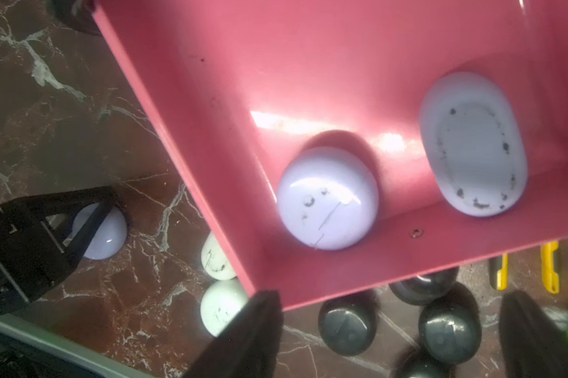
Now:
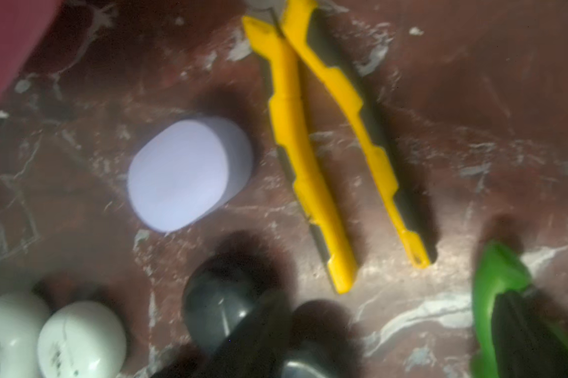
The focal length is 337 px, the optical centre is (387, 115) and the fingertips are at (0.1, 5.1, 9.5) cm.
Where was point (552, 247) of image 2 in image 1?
out of view
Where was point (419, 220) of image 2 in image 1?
[560, 268]
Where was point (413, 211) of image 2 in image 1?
[557, 262]
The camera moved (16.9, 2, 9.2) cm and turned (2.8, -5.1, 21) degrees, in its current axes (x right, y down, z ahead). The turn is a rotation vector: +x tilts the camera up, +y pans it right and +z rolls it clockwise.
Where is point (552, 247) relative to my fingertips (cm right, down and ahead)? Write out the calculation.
Same point in image 1: out of view, so can't triangulate
Depth by eye ≈ 14.3 cm
Right of the camera ≈ 7.0 cm
Down from the camera ≈ 5.2 cm
Offset = (right, down, depth) - fingertips = (7.0, 5.2, 14.3) - (0.1, 5.1, 9.5) = (6.9, 0.1, 4.8) cm
Between the fingers? no
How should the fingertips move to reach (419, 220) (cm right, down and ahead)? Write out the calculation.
Same point in image 1: (560, 268)
Lens distortion: small
Without the rotation = (560, 268) rotated by (-2.8, 5.1, -21) degrees = (654, 213)
Parallax in x = 654 - 419 = 235 px
Pixels from centre = 654 - 387 = 267 px
Depth = (focal length * move right - pixels from centre * move ahead) / parallax = (337 * 16.9 - 267 * 9.2) / 235 = (5695.3 - 2456.4) / 235 = 3238.9 / 235 = 13.8 cm
Right of the camera ≈ 1.3 cm
Down from the camera ≈ 4.0 cm
Offset = (right, down, depth) - fingertips = (1.3, 4.0, 13.8) - (0.1, 5.1, 9.5) = (1.2, -1.1, 4.3) cm
Between the fingers? no
